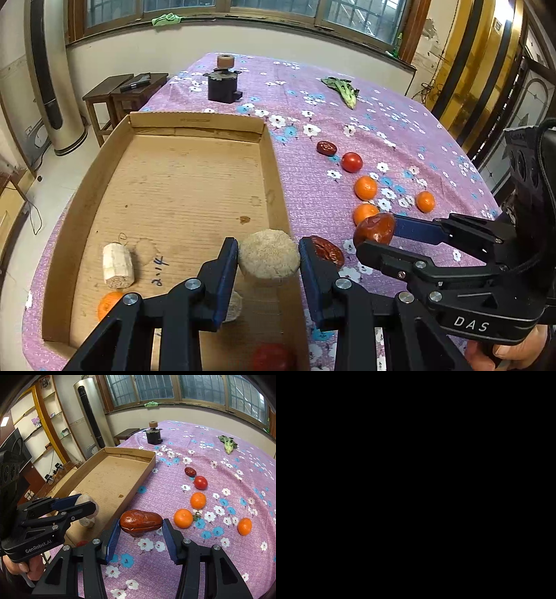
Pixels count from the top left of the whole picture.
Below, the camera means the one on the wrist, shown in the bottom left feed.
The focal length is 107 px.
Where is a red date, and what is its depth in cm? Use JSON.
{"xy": [141, 521], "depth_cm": 10.8}
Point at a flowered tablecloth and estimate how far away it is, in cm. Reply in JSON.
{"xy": [224, 471], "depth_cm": 21.2}
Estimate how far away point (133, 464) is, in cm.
30.9
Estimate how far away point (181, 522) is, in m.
0.158
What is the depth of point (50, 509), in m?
0.118
